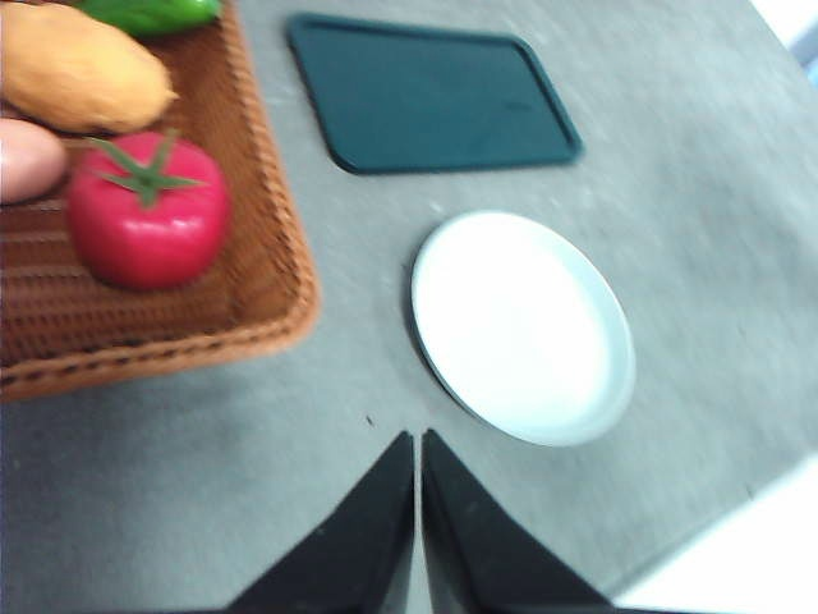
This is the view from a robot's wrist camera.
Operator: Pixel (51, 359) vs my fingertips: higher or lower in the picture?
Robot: higher
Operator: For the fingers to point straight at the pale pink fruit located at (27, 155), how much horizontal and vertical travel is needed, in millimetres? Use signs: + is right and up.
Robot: -203, 39
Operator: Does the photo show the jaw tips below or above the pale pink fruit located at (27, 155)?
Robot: below
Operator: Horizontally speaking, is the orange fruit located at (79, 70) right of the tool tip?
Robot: no
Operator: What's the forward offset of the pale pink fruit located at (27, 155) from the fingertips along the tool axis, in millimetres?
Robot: 205
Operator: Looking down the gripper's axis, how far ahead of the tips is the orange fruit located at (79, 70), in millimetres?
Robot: 234
